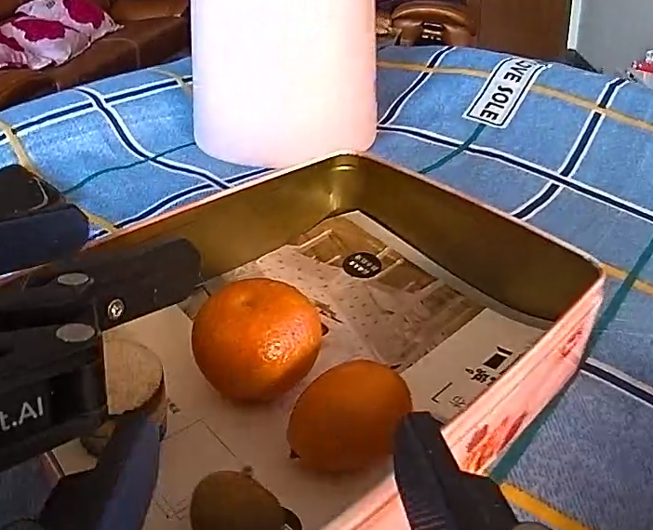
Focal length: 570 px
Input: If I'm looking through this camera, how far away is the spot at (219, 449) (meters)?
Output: 0.188m.
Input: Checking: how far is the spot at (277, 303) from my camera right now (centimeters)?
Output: 19.9cm.
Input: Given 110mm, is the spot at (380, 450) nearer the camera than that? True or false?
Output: False.
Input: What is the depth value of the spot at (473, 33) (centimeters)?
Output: 313.8cm.
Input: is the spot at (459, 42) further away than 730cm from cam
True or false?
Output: False.
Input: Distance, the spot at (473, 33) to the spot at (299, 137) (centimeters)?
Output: 317.7cm.
